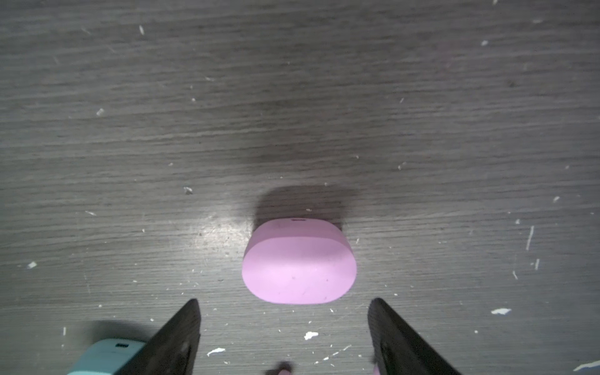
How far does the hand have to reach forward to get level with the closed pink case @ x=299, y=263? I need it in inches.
0.6 in

